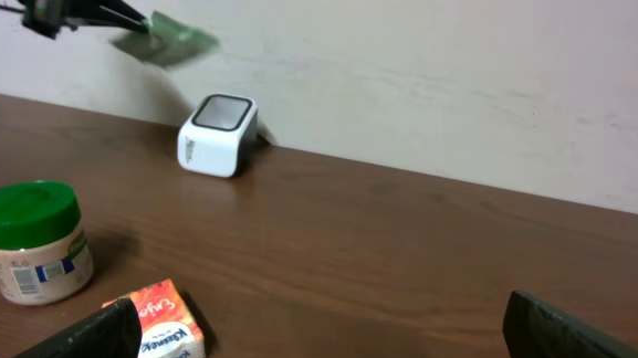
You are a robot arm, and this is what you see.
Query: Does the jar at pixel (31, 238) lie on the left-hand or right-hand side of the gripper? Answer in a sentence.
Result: In this image, the jar at pixel (31, 238) sits on the gripper's left.
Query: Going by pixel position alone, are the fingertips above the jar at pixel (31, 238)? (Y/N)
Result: N.
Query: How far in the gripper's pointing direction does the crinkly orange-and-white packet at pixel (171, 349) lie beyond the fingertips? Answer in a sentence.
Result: The fingertips would draw level with the crinkly orange-and-white packet at pixel (171, 349) after a forward move of 10.0 cm.
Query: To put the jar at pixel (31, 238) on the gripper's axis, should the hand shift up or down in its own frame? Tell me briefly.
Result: Move down.
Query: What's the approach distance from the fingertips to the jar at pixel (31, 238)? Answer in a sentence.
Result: The jar at pixel (31, 238) lies ahead of the gripper tips, along the gripper axis, by 14.6 cm.
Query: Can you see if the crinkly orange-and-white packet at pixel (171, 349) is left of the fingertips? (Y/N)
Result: Y
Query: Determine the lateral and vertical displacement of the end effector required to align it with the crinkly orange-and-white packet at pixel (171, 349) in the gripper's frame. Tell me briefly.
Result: It's 9.7 cm left and 11.9 cm down.
